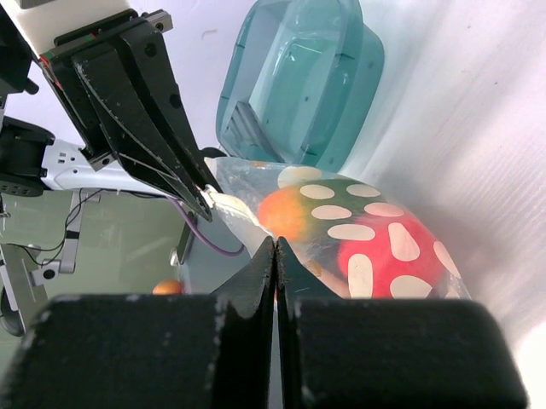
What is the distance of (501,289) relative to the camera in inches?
9.65

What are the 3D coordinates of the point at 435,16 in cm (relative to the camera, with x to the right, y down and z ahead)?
(16.0, -19.2, 33.3)

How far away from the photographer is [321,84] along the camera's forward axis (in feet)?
1.633

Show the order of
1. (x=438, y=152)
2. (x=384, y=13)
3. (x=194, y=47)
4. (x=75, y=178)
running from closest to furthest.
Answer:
(x=438, y=152), (x=384, y=13), (x=75, y=178), (x=194, y=47)

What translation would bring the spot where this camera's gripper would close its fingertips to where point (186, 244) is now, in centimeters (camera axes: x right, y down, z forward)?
(-25.3, 9.2, 78.9)

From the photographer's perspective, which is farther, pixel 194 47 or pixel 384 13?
pixel 194 47

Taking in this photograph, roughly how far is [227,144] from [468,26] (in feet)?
1.375

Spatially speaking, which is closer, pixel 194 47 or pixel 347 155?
pixel 347 155

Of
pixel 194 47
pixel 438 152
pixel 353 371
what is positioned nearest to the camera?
pixel 353 371

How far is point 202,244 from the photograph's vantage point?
2.855 feet

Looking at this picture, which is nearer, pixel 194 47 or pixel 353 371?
pixel 353 371

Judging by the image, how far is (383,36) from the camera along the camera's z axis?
0.396m

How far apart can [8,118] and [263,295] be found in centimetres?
51.7

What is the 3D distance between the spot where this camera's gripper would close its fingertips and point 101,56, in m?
0.141

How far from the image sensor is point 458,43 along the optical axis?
30.6cm

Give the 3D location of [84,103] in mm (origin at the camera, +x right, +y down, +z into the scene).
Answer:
(-116, -62, 198)

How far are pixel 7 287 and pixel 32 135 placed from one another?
0.289 metres

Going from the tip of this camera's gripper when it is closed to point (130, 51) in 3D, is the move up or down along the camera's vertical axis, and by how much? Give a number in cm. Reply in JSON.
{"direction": "up", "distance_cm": 10.6}

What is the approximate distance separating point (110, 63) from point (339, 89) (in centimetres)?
22.0

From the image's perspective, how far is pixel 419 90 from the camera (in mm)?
338

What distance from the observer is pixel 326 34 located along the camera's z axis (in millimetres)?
491

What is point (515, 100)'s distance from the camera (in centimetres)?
25.5

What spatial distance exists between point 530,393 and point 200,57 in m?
0.754

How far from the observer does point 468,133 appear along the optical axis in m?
0.285

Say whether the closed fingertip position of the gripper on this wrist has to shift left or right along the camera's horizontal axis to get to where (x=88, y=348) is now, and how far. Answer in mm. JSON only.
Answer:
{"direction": "left", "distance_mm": 17}

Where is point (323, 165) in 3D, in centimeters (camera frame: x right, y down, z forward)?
(5.4, -4.7, 38.4)

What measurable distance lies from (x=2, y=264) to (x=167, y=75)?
592 mm
